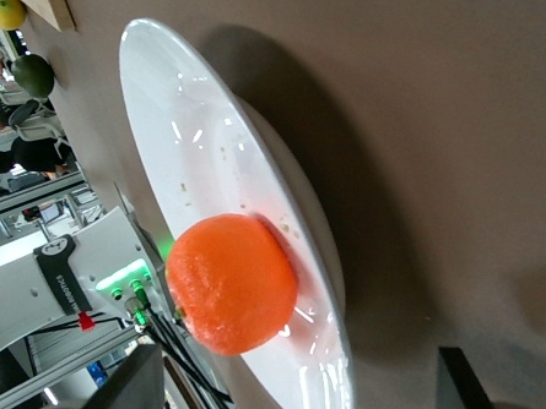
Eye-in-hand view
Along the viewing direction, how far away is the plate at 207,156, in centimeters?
28.3 cm
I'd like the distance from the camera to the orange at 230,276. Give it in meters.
0.228 m
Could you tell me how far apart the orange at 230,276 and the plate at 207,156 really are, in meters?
0.086 m
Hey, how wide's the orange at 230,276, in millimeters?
58 mm
